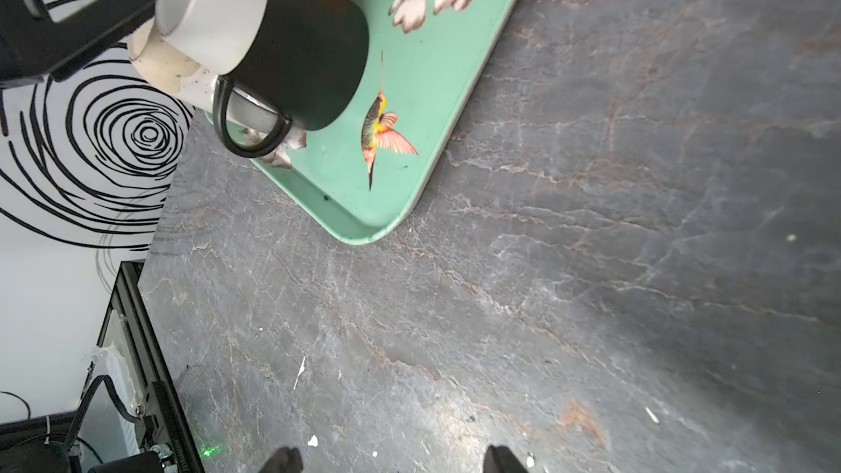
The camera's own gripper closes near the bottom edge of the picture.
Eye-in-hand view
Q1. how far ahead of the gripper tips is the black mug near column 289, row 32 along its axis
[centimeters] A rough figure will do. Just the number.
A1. 18

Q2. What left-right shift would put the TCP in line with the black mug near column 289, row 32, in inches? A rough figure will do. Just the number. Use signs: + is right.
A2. -2

